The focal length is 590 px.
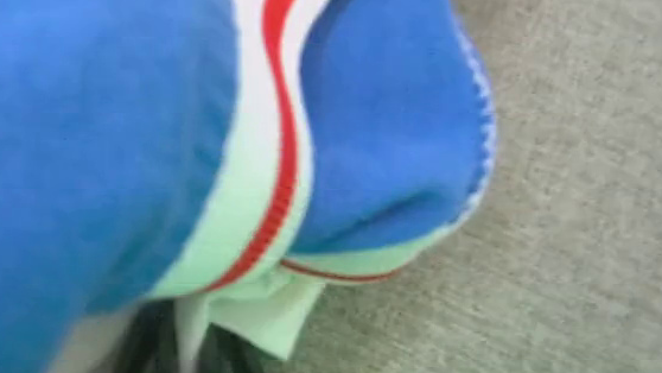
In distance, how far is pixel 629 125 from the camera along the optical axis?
0.449 ft

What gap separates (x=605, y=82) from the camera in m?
0.142

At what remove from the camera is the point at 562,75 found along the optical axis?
0.461ft

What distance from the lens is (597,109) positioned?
0.137 m

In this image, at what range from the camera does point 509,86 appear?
0.451ft

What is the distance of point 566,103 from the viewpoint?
0.136 m

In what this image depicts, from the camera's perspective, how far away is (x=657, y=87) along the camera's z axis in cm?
14.5
